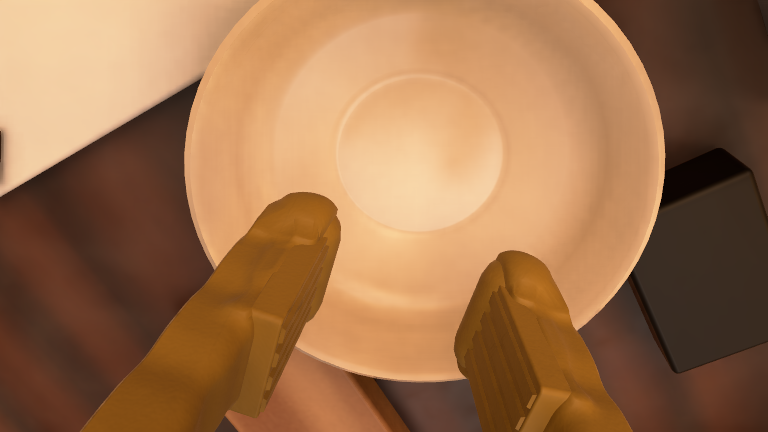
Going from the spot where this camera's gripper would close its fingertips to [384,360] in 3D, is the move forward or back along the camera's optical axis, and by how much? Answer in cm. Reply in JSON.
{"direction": "forward", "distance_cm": 4.8}

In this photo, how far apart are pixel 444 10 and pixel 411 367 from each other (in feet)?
0.33

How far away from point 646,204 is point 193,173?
114mm

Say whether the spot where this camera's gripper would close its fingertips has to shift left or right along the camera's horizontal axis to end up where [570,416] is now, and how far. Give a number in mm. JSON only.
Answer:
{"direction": "right", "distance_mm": 26}

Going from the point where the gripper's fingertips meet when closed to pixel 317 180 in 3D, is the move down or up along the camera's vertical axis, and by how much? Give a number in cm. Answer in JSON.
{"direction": "up", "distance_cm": 2.5}

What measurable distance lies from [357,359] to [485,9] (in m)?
0.10

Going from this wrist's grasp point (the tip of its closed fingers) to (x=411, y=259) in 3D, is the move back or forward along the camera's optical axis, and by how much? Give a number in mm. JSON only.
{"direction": "forward", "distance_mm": 58}

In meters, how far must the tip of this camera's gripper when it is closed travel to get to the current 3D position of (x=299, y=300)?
0.04

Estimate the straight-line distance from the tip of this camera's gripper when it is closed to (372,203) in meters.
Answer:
0.06

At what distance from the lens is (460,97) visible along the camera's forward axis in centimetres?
17.3

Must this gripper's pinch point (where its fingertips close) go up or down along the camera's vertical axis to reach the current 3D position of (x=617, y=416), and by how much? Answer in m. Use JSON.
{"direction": "down", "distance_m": 0.018}

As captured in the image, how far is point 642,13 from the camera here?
16.8cm

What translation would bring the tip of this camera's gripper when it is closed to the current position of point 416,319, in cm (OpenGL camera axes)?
(0.7, -1.8, -5.8)

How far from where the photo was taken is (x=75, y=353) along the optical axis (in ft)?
0.75

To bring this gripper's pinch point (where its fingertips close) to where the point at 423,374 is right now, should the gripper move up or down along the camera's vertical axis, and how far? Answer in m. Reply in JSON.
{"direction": "down", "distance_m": 0.032}

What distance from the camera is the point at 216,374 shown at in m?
0.09

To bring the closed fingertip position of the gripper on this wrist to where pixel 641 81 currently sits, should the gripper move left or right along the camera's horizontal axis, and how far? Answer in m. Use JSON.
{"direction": "right", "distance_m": 0.055}

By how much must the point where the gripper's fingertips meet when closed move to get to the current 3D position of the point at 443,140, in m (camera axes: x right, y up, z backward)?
(0.014, 0.037, -0.044)

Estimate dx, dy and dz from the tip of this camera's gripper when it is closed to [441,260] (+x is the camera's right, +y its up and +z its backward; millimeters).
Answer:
(14, 1, -58)

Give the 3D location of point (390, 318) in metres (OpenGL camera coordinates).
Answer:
(0.002, -0.032, -0.192)
